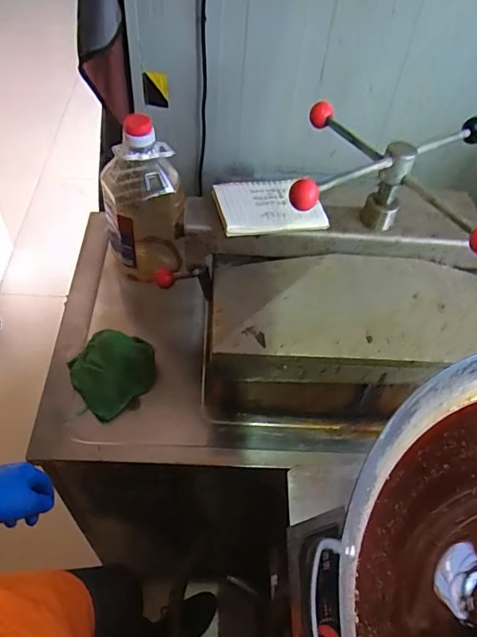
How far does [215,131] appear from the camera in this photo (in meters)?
1.18

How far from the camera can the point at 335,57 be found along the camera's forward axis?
0.94m

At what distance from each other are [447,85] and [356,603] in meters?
0.95

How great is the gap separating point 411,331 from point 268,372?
199 millimetres

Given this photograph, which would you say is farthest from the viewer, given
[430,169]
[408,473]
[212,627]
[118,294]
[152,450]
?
[212,627]

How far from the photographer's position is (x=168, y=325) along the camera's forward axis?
876mm

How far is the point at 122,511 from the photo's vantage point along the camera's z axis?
86.3 cm

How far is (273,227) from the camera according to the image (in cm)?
66.8

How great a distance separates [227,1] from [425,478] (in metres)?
0.85

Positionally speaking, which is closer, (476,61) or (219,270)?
(219,270)

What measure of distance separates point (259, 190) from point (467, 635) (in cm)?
59.6

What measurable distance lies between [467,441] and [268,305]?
31.9cm

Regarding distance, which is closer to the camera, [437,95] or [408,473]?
[408,473]

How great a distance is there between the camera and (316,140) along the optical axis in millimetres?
978

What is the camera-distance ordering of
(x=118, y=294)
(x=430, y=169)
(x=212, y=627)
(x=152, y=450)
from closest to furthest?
(x=152, y=450), (x=118, y=294), (x=430, y=169), (x=212, y=627)

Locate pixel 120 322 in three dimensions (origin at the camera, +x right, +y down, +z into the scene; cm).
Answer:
(-21.5, 1.4, 87.8)

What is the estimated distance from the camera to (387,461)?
372mm

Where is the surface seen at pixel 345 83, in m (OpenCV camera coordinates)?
(0.197, -0.420, 0.967)

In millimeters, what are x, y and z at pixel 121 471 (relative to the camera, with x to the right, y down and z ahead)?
(-176, 233, 687)

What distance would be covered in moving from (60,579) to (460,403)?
590 millimetres

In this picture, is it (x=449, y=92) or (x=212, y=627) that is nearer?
(x=449, y=92)

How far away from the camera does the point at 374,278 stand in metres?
0.69

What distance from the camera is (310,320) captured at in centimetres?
64.1
